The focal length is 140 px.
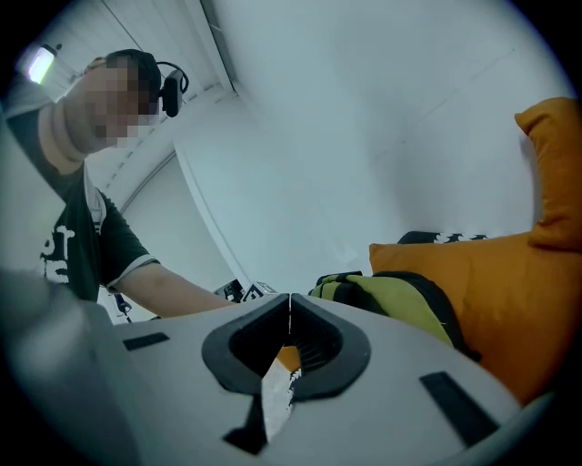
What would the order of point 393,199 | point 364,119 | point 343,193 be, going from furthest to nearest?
point 343,193 → point 393,199 → point 364,119

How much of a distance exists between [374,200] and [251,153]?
1.146 m

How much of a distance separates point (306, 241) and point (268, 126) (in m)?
1.088

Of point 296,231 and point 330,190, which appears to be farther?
point 296,231

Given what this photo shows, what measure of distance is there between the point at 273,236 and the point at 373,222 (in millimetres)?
830

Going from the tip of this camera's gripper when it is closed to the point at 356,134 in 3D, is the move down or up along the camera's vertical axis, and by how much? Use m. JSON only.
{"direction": "up", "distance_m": 0.380}

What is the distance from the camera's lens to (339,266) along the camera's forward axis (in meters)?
1.215

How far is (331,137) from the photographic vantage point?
51.2 cm

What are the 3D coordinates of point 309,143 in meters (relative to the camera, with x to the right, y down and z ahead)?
(0.097, -0.492, 0.691)

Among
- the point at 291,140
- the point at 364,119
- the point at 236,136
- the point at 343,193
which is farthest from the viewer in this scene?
the point at 236,136

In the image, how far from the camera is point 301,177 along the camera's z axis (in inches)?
41.02

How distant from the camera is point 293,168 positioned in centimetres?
109.0

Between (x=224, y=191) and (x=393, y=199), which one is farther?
(x=224, y=191)

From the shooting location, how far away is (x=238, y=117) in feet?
3.720

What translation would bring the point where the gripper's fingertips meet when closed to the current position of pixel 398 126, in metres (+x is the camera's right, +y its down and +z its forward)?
(0.265, -0.308, 0.128)

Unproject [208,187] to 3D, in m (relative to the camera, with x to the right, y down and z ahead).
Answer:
(-0.793, -0.420, 1.157)

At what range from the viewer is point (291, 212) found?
46.87 inches

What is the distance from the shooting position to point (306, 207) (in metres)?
1.188

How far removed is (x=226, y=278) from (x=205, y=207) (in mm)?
776

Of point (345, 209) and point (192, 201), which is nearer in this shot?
point (345, 209)

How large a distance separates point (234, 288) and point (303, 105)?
62.47 inches

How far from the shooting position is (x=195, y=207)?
1311mm

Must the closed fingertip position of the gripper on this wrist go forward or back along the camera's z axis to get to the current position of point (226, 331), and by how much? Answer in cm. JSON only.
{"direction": "back", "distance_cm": 4.7}

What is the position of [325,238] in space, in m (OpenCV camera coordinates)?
(0.292, 0.060, 1.208)

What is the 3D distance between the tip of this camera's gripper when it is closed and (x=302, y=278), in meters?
1.183

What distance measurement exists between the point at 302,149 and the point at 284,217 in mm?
578

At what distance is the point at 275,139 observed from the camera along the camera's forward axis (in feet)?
3.563
